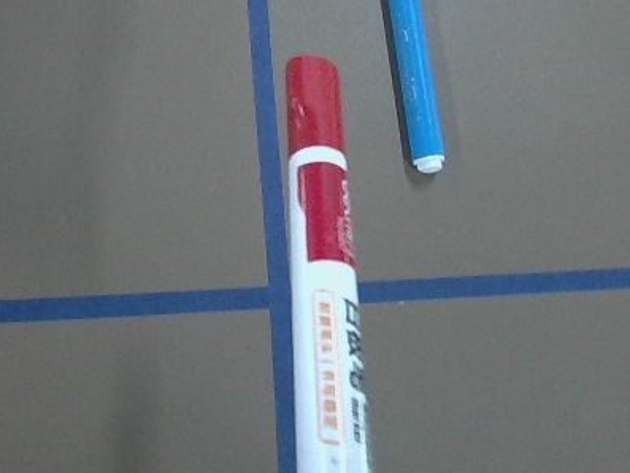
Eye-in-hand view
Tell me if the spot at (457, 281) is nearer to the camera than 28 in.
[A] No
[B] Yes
B
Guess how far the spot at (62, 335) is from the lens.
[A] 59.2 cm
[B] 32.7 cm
B
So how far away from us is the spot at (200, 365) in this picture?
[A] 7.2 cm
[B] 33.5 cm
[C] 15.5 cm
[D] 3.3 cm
B
